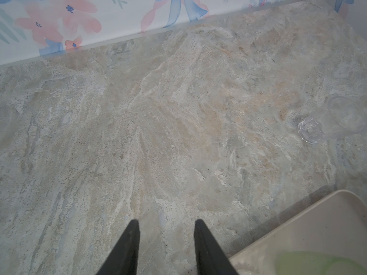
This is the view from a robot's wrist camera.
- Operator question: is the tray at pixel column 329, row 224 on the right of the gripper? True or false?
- True
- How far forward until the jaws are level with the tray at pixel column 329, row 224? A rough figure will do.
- 4 inches
